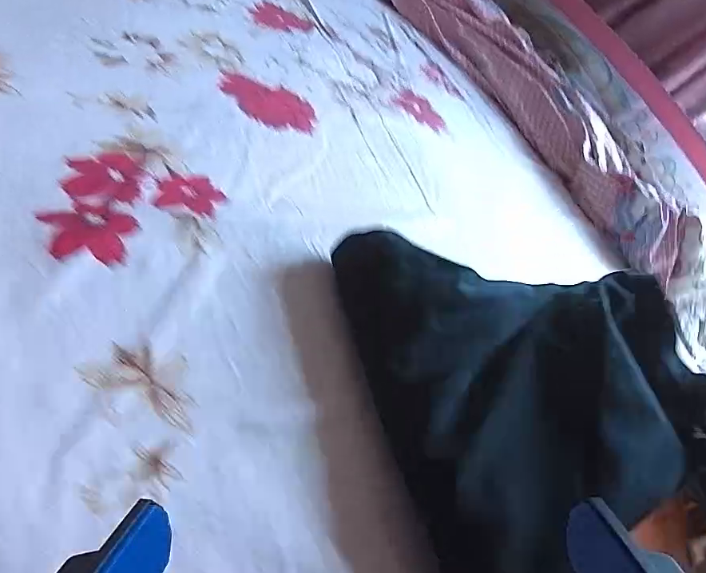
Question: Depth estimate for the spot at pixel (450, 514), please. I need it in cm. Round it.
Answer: 26

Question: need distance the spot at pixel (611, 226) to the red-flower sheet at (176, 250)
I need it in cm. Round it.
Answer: 92

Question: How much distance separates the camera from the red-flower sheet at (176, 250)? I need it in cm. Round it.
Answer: 27

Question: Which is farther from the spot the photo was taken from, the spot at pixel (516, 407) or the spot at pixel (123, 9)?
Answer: spot at pixel (123, 9)

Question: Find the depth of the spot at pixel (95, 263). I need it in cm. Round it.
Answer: 24

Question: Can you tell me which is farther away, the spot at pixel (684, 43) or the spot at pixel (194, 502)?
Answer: spot at pixel (684, 43)

